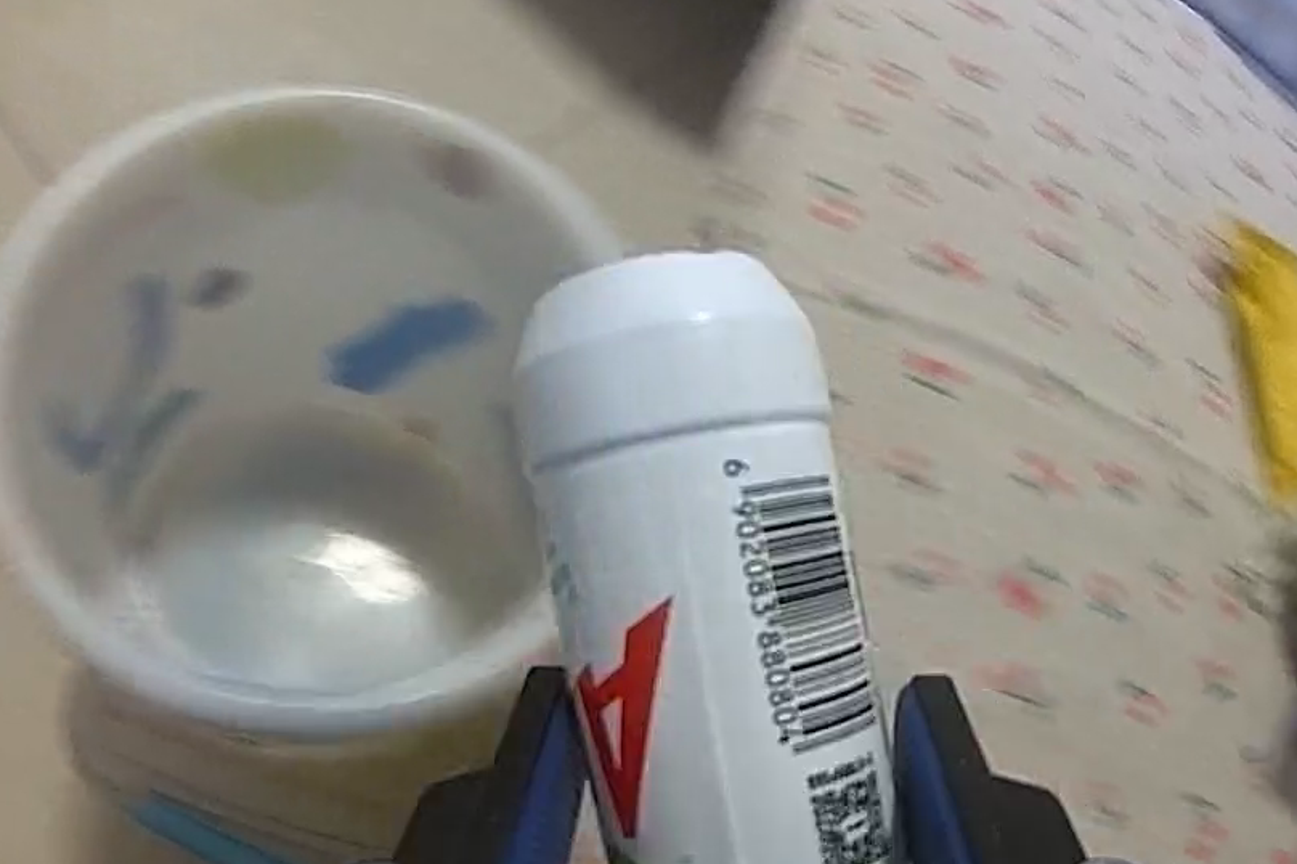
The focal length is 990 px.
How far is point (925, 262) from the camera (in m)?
0.302
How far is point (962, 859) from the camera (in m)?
0.083
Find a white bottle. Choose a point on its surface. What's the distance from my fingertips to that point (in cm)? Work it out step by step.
Where the fingertips would meet: pixel (736, 713), depth ≈ 13.1 cm
White bottle: pixel (674, 397), depth ≈ 10.1 cm
Ahead = object depth − fingertip depth = 10.1 − 13.1 = -3.0 cm
Right of the fingertips ≈ -0.6 cm
Down from the fingertips ≈ -4.1 cm
Distance = √(ahead² + right² + down²) = √((-3.0)² + (-0.6)² + (-4.1)²) = 5.1 cm
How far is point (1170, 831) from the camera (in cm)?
23.8
